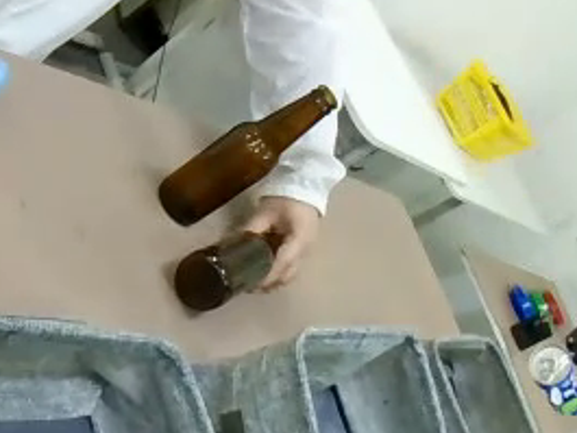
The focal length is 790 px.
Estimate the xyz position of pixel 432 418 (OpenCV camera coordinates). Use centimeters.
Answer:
(15.3, 20.5, 79.4)

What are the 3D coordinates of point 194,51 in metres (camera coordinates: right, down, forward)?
(-0.292, -0.543, 2.535)

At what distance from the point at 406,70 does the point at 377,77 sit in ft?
1.308

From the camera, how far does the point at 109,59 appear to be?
105.88 inches

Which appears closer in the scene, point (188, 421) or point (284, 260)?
point (188, 421)

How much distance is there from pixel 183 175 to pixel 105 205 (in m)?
0.095

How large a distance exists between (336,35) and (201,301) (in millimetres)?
300

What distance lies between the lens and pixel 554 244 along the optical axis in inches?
136.40

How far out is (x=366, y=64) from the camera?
1.801 meters

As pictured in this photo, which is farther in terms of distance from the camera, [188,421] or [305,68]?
[305,68]

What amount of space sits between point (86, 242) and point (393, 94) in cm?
133.6

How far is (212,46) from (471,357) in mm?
1644

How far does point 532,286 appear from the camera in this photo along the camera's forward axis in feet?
8.630

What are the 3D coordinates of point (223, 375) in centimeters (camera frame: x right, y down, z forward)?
(-4.9, 12.3, 60.4)

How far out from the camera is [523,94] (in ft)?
10.325

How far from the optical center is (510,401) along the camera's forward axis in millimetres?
1111

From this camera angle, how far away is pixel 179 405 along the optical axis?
51.9cm

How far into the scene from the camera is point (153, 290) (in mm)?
665

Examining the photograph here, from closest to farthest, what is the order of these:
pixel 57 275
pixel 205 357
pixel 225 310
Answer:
pixel 57 275
pixel 205 357
pixel 225 310

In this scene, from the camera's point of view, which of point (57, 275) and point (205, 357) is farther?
point (205, 357)

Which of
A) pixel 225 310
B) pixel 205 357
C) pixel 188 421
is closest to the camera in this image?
pixel 188 421

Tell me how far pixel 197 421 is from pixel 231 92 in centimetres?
204.3

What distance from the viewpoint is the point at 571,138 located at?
3427 millimetres
